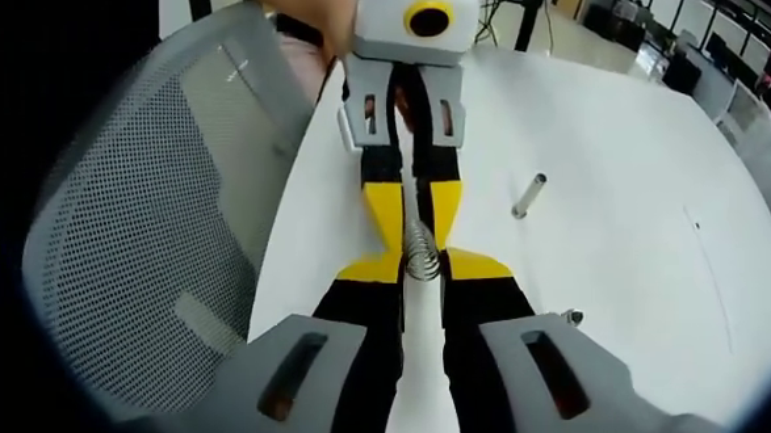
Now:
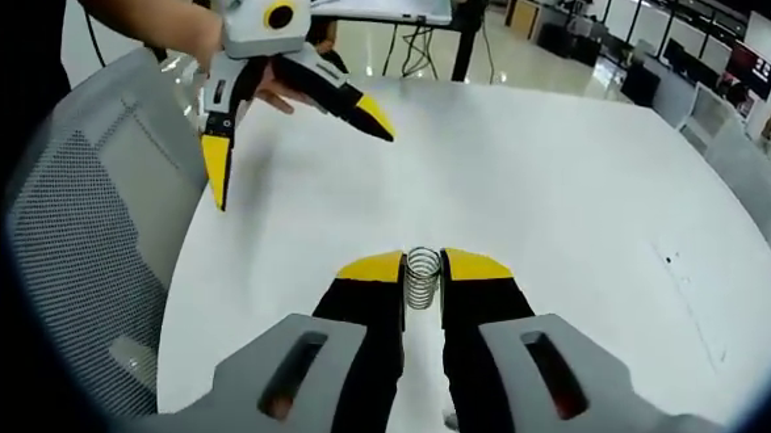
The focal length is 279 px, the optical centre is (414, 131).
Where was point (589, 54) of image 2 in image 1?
[633, 39]
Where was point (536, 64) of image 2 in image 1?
[583, 44]
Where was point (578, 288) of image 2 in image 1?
[627, 234]
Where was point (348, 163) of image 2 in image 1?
hidden
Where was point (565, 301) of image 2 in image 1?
[618, 242]
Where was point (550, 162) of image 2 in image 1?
[605, 129]
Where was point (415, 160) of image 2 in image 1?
[496, 116]
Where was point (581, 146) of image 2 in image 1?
[629, 120]
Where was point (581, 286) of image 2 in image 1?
[629, 233]
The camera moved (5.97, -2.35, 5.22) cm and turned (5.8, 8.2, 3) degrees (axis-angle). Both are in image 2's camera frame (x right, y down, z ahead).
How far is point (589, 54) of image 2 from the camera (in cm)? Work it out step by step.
In image 1: (633, 39)
Lens distortion: too large to triangulate
Depth by eye ≈ 431.6 cm
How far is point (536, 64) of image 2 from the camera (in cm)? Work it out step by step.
In image 1: (583, 44)
Lens distortion: too large to triangulate
Depth by eye ≈ 368.6 cm
